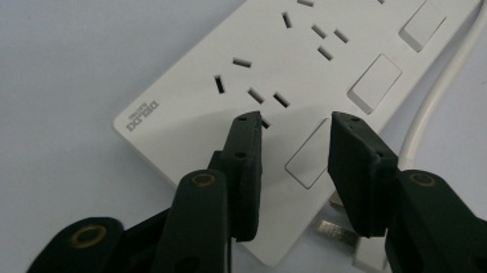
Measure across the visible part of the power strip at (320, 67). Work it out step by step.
True size ~ 8.3 cm
Endpoints: (246, 3), (384, 123)
Size in the image = sqrt((384 - 246)**2 + (123 - 3)**2) = 183 px
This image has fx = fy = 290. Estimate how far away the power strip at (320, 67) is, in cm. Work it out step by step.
Distance = focal length * true size / size in the image = 290 * 8.3 / 183 = 13.2 cm
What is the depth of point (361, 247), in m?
0.112
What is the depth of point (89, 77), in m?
0.133
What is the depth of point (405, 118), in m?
0.159
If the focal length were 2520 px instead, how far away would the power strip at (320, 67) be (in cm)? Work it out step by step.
Distance = focal length * true size / size in the image = 2520 * 8.3 / 183 = 114.3 cm
